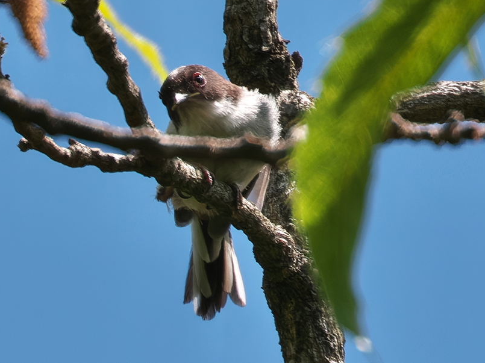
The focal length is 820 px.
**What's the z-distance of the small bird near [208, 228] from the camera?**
Estimated at 15.1 inches.

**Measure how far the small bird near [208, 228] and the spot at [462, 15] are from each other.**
Close to 9.6 inches.

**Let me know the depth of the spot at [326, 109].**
Depth: 5.9 inches.

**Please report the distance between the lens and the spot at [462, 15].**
The spot at [462, 15] sits about 5.9 inches away.

